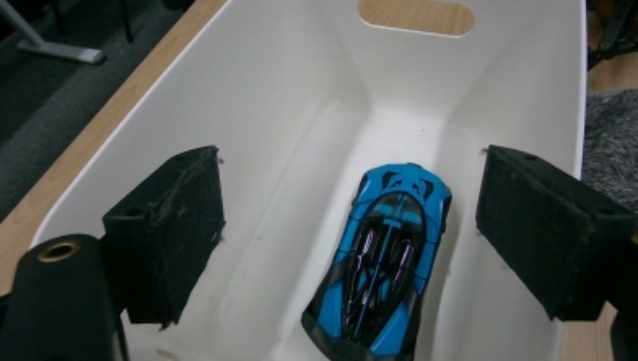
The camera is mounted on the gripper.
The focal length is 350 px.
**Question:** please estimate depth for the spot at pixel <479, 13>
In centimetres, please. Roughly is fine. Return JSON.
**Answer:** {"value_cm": 24}

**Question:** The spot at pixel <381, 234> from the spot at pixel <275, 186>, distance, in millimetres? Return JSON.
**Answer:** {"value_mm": 112}

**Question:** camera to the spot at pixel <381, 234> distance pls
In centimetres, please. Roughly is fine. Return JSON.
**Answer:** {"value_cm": 24}

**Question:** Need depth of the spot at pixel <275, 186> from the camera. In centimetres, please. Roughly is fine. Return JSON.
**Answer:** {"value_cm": 31}

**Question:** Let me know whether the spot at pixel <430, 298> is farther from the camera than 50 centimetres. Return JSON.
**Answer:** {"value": false}

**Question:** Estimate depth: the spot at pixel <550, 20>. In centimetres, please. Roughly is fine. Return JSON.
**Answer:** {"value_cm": 21}

